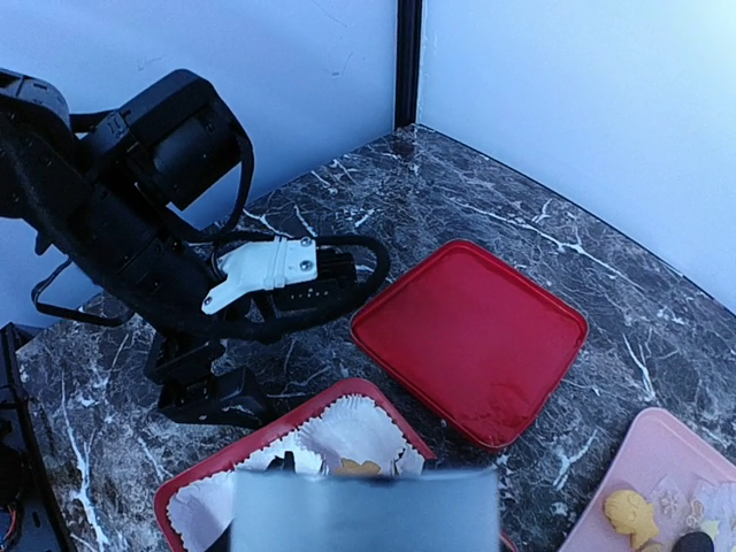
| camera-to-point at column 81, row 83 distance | 0.310m |
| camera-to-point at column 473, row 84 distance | 0.560m |
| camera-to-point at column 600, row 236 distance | 0.459m |
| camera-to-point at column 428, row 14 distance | 0.540m |
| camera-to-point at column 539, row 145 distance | 0.529m |
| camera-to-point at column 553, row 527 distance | 0.241m |
